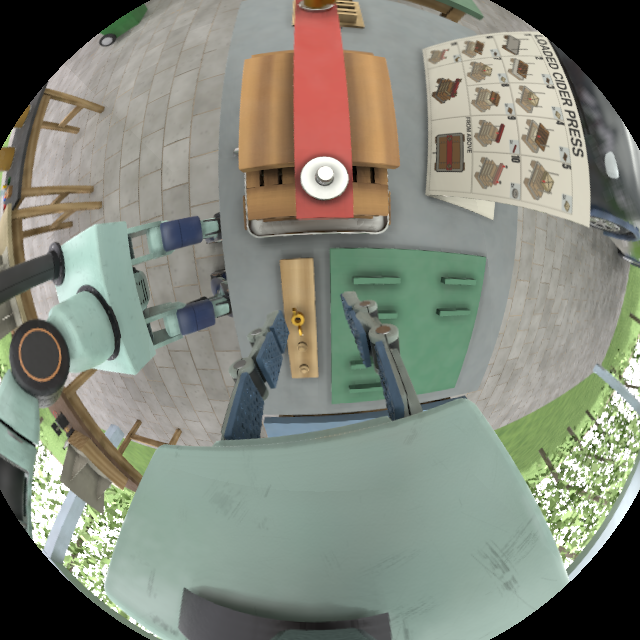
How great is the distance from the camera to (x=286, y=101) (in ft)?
0.465

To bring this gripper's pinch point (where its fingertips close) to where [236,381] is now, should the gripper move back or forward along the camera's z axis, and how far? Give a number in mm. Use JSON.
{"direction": "back", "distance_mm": 66}

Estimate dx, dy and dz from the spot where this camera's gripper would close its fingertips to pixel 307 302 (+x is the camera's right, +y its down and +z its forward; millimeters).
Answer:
(-19, -36, 236)

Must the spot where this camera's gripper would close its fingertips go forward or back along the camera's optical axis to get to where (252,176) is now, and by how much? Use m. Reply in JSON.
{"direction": "forward", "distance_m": 0.041}

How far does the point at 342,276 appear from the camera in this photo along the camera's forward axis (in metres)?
0.393

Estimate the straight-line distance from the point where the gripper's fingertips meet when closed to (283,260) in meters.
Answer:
0.238

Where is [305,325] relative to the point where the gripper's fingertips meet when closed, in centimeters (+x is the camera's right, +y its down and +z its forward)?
(-2.4, 0.7, 25.5)

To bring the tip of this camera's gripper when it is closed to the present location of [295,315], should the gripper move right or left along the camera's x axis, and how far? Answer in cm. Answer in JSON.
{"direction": "left", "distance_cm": 3.9}

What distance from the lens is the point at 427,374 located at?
1.630 ft

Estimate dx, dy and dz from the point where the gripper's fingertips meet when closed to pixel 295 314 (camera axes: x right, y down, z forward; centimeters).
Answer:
(-3.9, -1.3, 21.6)

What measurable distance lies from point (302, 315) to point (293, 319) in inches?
0.72

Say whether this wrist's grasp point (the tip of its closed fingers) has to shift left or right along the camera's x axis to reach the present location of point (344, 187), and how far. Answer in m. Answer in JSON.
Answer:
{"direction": "right", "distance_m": 0.022}

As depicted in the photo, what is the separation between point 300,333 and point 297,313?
0.123ft

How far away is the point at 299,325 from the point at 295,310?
0.113ft

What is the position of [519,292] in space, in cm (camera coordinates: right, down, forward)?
(157.6, -21.7, 120.6)

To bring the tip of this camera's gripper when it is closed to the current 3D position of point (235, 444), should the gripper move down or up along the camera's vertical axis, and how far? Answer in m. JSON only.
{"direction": "down", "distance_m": 0.032}

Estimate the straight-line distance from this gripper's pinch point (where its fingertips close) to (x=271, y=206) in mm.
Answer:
158

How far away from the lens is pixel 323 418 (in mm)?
599

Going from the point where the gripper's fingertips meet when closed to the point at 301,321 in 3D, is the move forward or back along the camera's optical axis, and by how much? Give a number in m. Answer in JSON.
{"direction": "forward", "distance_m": 0.235}

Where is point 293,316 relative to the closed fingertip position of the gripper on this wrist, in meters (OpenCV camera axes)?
(-0.044, -0.010, 0.230)
